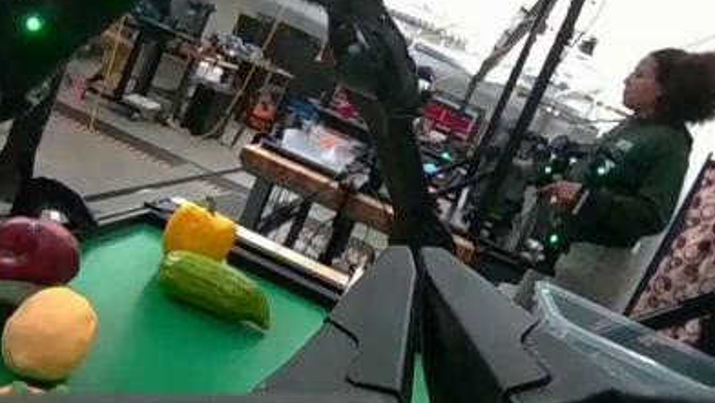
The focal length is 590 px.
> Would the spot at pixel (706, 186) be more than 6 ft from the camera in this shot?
yes
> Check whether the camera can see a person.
yes
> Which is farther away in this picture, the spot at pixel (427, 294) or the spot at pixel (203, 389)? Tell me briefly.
The spot at pixel (203, 389), it's more distant.
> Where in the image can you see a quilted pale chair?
I don't see any quilted pale chair in this image.
